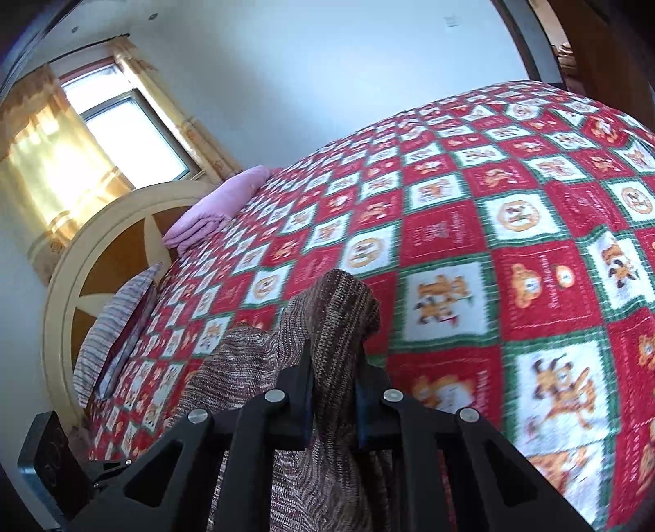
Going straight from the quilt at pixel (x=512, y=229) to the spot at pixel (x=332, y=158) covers 71.8 cm.
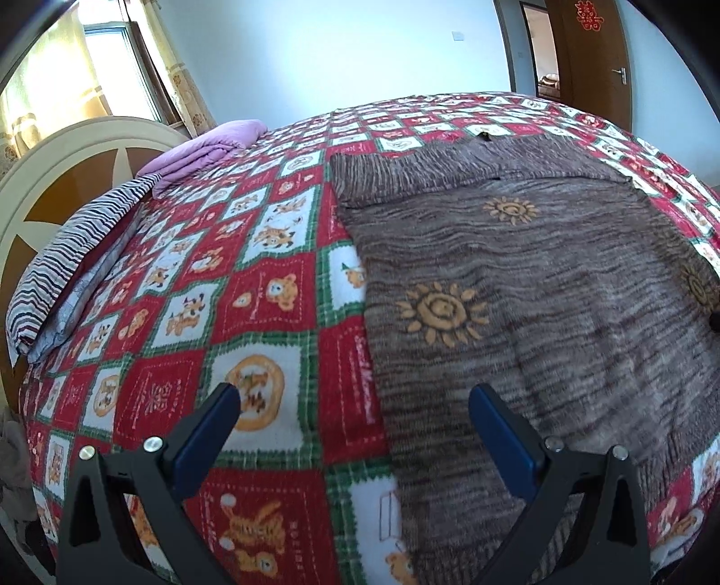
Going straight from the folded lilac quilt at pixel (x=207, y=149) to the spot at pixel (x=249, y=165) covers 38.7 cm.
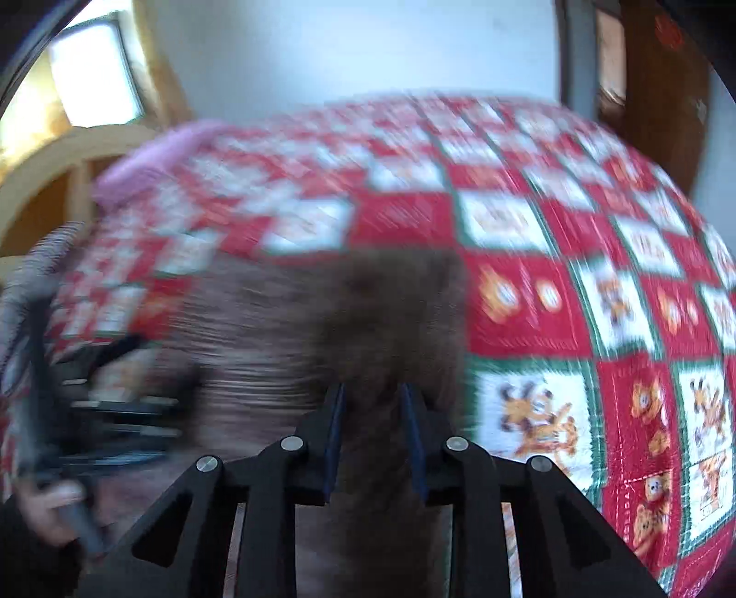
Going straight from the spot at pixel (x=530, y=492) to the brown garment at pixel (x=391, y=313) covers 13.2 cm.
